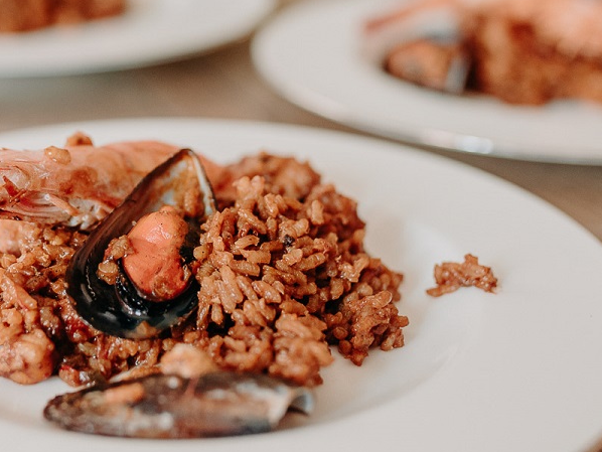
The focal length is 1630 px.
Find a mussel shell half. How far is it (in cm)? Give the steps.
Position in the image: (178, 405)
Endpoints: (43, 413), (311, 401)
Apparent size = √((311 − 43)² + (413 − 401)²) = 268 px
Actual size ≈ 7.3 cm
Distance = focal length × actual size / apparent size = 1630 × 7.3 / 268 = 44.4 cm
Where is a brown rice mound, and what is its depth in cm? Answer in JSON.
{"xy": [241, 274], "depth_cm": 48.8}
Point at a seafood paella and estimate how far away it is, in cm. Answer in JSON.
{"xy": [162, 275], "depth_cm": 49.4}
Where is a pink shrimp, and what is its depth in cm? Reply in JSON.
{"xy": [45, 180], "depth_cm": 51.4}
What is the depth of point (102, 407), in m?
0.445
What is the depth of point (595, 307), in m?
0.480
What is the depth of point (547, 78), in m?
0.683
